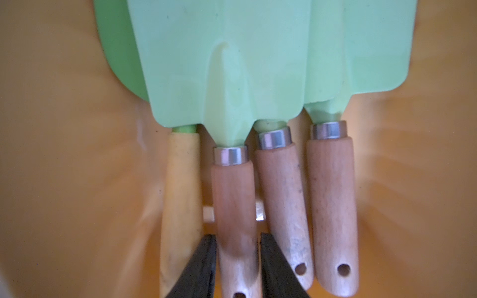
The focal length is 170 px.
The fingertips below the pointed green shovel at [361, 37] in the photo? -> yes
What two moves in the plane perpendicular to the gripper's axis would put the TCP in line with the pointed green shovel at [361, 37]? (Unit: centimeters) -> right 6 cm / up 10 cm
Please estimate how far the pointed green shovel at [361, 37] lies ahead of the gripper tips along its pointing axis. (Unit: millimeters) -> 30 mm
